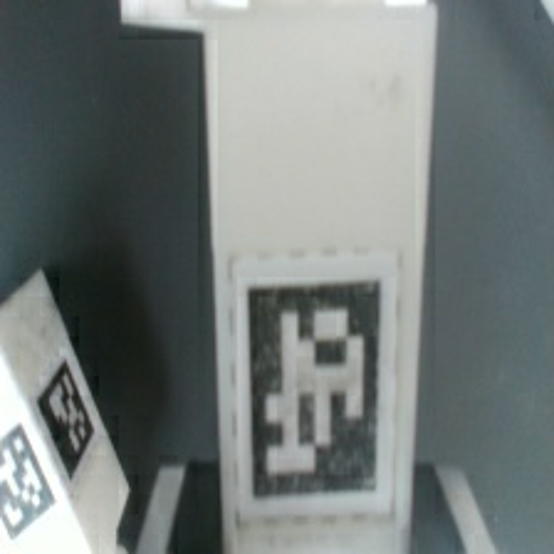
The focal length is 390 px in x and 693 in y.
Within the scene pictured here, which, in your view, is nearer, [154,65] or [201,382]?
[154,65]

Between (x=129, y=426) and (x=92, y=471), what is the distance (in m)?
0.02

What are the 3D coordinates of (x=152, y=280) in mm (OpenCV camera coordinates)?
(-51, 2, 154)

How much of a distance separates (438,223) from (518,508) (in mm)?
86

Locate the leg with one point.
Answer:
(310,223)

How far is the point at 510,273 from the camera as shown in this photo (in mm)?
154

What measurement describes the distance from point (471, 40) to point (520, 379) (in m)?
0.08

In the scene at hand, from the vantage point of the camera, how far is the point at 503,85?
0.463 ft

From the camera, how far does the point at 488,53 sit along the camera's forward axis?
139 mm

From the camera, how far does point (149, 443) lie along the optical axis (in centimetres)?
16.7

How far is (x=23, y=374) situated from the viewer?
0.13 m

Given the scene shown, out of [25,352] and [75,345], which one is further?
[75,345]

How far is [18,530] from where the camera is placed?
13.8 cm

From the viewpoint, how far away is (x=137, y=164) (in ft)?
0.48

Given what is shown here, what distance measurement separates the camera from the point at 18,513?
0.449 feet

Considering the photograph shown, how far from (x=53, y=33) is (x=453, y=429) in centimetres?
17.8

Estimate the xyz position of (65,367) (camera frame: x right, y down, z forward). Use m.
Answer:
(-0.083, 0.020, 0.151)
